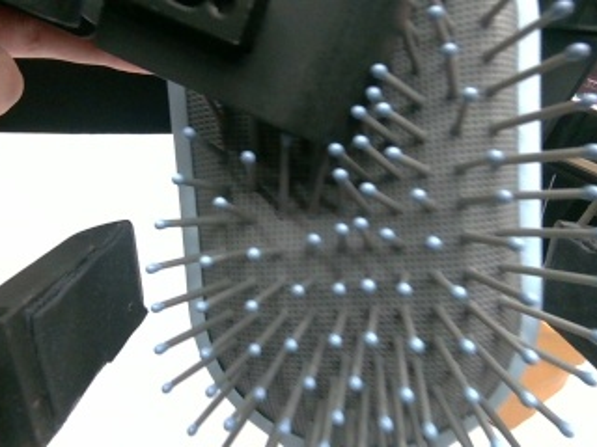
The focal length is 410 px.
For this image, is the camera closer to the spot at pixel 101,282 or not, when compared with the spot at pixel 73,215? yes
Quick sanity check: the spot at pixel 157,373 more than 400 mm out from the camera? no
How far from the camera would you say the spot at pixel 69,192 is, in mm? 317 mm
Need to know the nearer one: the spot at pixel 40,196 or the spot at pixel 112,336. the spot at pixel 112,336
